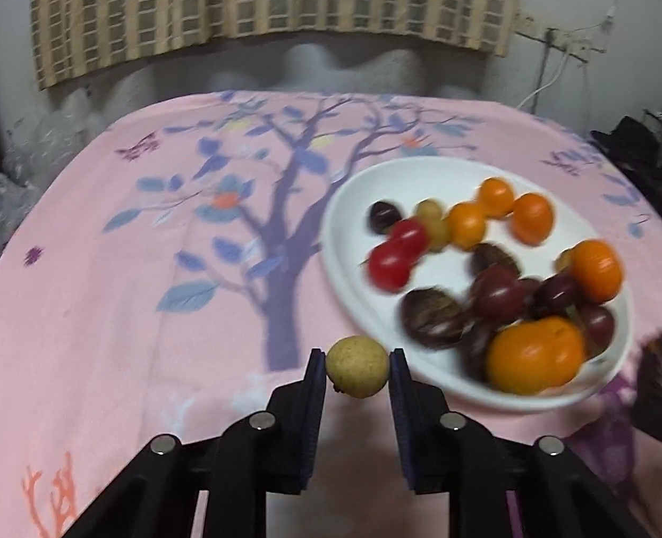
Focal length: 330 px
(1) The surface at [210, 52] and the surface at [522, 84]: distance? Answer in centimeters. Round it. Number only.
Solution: 97
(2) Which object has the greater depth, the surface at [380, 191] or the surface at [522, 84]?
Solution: surface at [522, 84]
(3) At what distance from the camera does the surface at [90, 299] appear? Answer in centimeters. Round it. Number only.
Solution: 20
